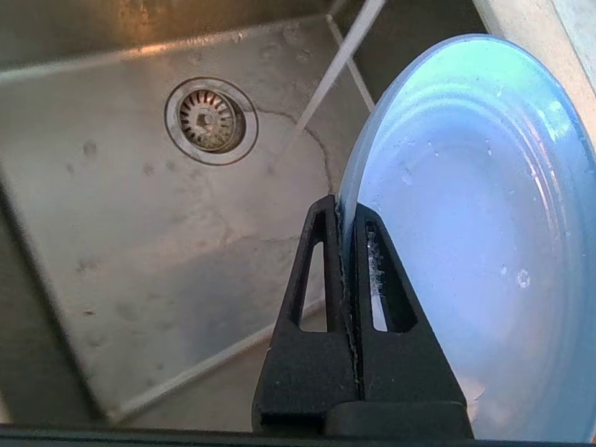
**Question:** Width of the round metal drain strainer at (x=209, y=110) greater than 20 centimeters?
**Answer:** No.

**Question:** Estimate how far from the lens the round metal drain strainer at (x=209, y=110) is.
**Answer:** 49.8 centimeters.

